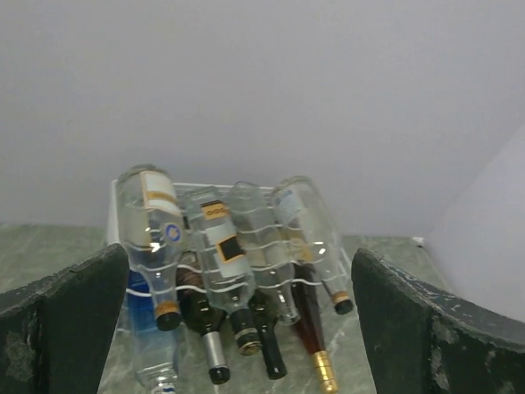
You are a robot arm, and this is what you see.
**In image coordinates where y increases downward, which object has the smaller y value: the bottle seen at (151, 233) or the black cap seen at (220, 374)?**
the bottle

**If the camera turned toward the bottle seen at (151, 233) and badly overshot, from which edge of the view would the bottle seen at (151, 233) leave, left or right?**
right

**Would pulling the bottle seen at (151, 233) to the right bring it closer to the centre of the photo?**
yes

